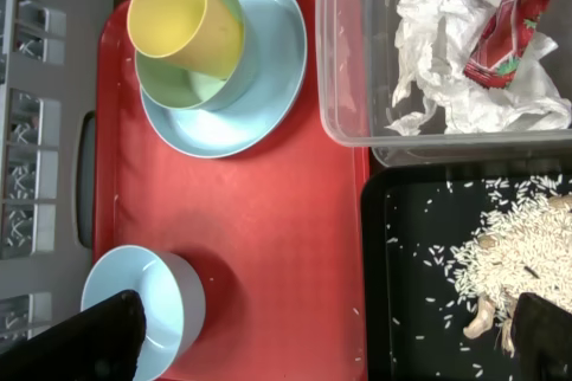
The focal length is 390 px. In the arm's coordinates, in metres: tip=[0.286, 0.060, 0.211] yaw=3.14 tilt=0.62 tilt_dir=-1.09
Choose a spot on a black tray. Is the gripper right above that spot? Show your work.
Black tray: pixel (415, 312)
Going straight down, the gripper lands at: (416, 245)
Error right in the image ≈ -0.002 m
Error up in the image ≈ -0.052 m
Image right, in the arm's axes = (cos(yaw), sin(yaw)) = (cos(3.14), sin(3.14)) = (-1.000, 0.002)
Image up, in the arm's axes = (-sin(yaw), cos(yaw)) = (-0.002, -1.000)
Move = error right × image right + error up × image up = -0.002 × (-1.000, 0.002) + (-0.052) × (-0.002, -1.000) = (0.002, 0.052) m
Target = tip + move = (0.286, 0.060) + (0.002, 0.052) = (0.288, 0.112) m
Distance to move = √(0.002² + 0.052²) = 0.052 m
Lined up (within 0.02 m)? 0.052 ≥ 0.02, so no
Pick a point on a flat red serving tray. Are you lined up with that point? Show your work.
Flat red serving tray: pixel (272, 230)
Going straight down, the gripper lands at: (416, 245)
Error right in the image ≈ -0.126 m
Error up in the image ≈ 0.009 m
Image right, in the arm's axes = (cos(yaw), sin(yaw)) = (cos(3.14), sin(3.14)) = (-1.000, 0.002)
Image up, in the arm's axes = (-sin(yaw), cos(yaw)) = (-0.002, -1.000)
Move = error right × image right + error up × image up = -0.126 × (-1.000, 0.002) + 0.009 × (-0.002, -1.000) = (0.126, -0.009) m
Target = tip + move = (0.286, 0.060) + (0.126, -0.009) = (0.412, 0.051) m
Distance to move = √(0.126² + (-0.009)²) = 0.126 m
Lined up (within 0.02 m)? 0.126 ≥ 0.02, so no
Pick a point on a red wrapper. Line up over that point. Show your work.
Red wrapper: pixel (509, 27)
Going straight down, the gripper lands at: (416, 245)
Error right in the image ≈ 0.068 m
Error up in the image ≈ 0.145 m
Image right, in the arm's axes = (cos(yaw), sin(yaw)) = (cos(3.14), sin(3.14)) = (-1.000, 0.002)
Image up, in the arm's axes = (-sin(yaw), cos(yaw)) = (-0.002, -1.000)
Move = error right × image right + error up × image up = 0.068 × (-1.000, 0.002) + 0.145 × (-0.002, -1.000) = (-0.068, -0.145) m
Target = tip + move = (0.286, 0.060) + (-0.068, -0.145) = (0.218, -0.085) m
Distance to move = √((-0.068)² + (-0.145)²) = 0.160 m
Lined up before the move (within 0.02 m)? 0.160 ≥ 0.02, so no
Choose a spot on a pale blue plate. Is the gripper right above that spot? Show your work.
Pale blue plate: pixel (272, 88)
Going straight down, the gripper lands at: (416, 245)
Error right in the image ≈ -0.127 m
Error up in the image ≈ 0.139 m
Image right, in the arm's axes = (cos(yaw), sin(yaw)) = (cos(3.14), sin(3.14)) = (-1.000, 0.002)
Image up, in the arm's axes = (-sin(yaw), cos(yaw)) = (-0.002, -1.000)
Move = error right × image right + error up × image up = -0.127 × (-1.000, 0.002) + 0.139 × (-0.002, -1.000) = (0.127, -0.139) m
Target = tip + move = (0.286, 0.060) + (0.127, -0.139) = (0.413, -0.079) m
Distance to move = √(0.127² + (-0.139)²) = 0.188 m
Lined up (within 0.02 m)? 0.188 ≥ 0.02, so no
